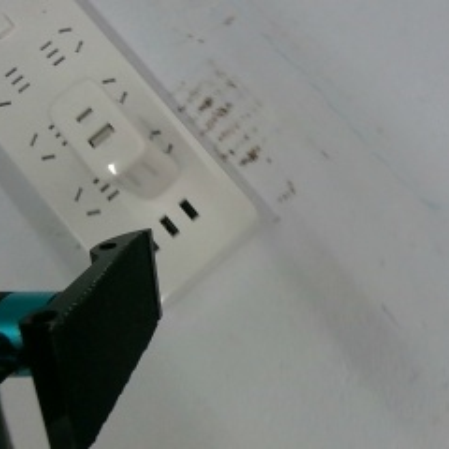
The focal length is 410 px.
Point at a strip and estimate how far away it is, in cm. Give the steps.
Location: (30, 122)
Opposite edges: (28, 181), (143, 80)
Apparent size = sqrt((143 - 28)**2 + (181 - 80)**2) = 153 px
Real size ~ 8.6 cm
Distance from the camera = focal length * real size / apparent size = 410 * 8.6 / 153 = 23.0 cm
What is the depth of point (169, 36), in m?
0.269
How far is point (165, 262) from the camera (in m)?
0.220
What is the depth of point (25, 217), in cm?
25.1
